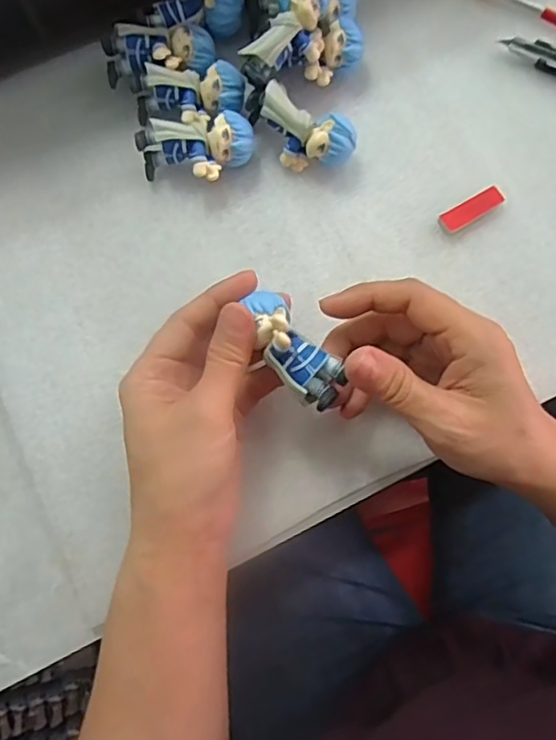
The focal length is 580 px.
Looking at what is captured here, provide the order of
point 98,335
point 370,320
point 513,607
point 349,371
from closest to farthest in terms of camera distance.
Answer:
point 349,371 → point 370,320 → point 98,335 → point 513,607

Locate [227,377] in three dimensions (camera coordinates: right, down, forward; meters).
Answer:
(-0.022, 0.003, 0.253)

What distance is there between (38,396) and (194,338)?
0.321ft

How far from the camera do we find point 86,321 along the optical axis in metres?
0.316

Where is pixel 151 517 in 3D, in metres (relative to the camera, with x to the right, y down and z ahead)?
(-0.053, 0.062, 0.243)

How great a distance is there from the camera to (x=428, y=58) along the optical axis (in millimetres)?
345

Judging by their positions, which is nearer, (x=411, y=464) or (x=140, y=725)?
(x=140, y=725)

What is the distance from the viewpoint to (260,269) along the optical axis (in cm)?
32.3

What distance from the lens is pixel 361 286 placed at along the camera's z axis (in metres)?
0.260

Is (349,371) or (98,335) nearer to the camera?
(349,371)

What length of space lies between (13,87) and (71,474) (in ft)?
0.777

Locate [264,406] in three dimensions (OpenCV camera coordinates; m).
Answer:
(-0.007, 0.019, 0.304)

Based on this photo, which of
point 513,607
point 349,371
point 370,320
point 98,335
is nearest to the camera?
point 349,371

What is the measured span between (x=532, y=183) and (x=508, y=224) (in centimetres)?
2.9

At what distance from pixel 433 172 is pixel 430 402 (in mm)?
157

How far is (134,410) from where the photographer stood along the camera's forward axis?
257 millimetres

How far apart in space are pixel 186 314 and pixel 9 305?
0.115 m

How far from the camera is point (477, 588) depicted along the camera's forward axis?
18.79 inches

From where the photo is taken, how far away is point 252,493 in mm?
299

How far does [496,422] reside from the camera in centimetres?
25.0

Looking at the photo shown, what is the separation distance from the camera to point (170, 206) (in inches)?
12.99

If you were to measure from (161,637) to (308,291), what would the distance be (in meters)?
0.186

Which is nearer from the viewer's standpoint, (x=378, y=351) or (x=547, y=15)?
(x=378, y=351)
